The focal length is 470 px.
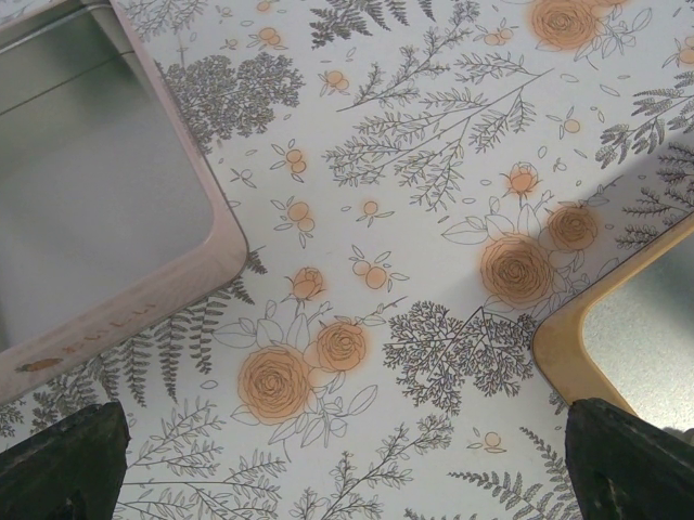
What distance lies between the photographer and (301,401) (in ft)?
0.82

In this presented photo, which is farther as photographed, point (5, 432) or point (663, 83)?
point (663, 83)

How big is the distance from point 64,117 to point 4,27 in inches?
2.41

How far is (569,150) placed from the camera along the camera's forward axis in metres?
0.28

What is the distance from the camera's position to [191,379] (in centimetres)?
25.6

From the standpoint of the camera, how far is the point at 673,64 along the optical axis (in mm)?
292

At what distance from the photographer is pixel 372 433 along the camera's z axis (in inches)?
9.57

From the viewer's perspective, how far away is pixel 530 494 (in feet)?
0.76

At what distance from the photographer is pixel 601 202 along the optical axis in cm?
27.0

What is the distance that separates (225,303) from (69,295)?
0.327 ft

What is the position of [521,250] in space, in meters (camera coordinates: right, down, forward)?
(0.097, -0.005, 0.265)

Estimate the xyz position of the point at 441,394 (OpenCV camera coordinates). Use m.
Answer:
(0.049, 0.070, 0.246)

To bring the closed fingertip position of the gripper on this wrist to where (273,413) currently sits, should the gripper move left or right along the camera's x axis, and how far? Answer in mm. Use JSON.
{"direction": "left", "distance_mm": 38}

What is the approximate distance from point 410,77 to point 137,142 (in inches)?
7.20

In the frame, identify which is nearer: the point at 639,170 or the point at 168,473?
the point at 168,473

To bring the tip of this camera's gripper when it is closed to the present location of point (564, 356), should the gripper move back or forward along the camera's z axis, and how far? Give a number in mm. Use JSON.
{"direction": "forward", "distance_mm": 115}

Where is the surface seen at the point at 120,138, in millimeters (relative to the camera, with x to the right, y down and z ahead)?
(-150, -81, 305)

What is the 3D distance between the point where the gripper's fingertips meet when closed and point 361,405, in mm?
158

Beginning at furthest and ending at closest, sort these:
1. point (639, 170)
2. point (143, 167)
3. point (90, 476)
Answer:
point (143, 167)
point (639, 170)
point (90, 476)

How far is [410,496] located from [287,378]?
86 mm

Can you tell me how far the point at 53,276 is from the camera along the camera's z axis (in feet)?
0.93

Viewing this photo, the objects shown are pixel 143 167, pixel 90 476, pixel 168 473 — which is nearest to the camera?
pixel 90 476

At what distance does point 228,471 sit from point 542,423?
163 mm

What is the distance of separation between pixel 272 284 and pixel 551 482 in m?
0.18

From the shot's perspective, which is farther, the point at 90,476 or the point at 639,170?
the point at 639,170

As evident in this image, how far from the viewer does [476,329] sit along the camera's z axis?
25.5cm

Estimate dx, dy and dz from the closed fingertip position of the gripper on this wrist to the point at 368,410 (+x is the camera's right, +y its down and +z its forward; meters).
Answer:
(0.012, 0.044, 0.151)
